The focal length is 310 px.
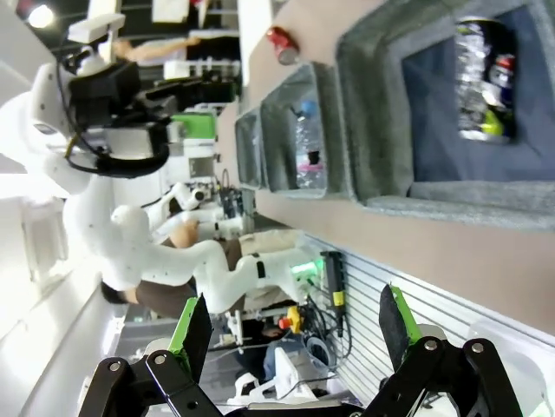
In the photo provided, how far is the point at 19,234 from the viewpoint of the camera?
80.08 inches

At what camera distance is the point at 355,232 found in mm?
535

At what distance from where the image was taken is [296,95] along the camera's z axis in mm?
652

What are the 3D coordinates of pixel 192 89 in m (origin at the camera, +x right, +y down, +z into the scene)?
(-0.094, -0.144, 0.333)

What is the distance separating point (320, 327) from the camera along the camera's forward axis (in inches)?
40.42

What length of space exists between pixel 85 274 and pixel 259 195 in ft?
11.61

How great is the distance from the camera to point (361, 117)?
38.2 cm

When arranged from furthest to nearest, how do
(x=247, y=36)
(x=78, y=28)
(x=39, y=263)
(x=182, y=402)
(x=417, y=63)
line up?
1. (x=39, y=263)
2. (x=247, y=36)
3. (x=417, y=63)
4. (x=78, y=28)
5. (x=182, y=402)

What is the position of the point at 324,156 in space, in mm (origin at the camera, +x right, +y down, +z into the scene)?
(72, -89, 459)

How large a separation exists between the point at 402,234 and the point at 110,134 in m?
0.38

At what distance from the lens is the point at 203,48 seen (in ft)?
10.49

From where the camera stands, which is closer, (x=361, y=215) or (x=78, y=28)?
(x=78, y=28)

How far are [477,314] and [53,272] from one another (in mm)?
3406

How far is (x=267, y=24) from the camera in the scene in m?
1.27

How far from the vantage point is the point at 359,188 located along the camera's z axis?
38.4 cm

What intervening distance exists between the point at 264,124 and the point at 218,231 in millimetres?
1443

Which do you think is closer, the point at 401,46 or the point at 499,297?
the point at 499,297

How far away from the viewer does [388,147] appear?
0.40 m

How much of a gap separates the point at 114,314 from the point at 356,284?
16.674ft

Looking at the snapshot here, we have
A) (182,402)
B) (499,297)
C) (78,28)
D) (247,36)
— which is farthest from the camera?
(247,36)

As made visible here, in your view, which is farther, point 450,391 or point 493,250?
point 493,250

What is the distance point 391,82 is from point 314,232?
39.9cm

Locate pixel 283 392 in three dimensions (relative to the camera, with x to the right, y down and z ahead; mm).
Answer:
(29, 688, 1123)
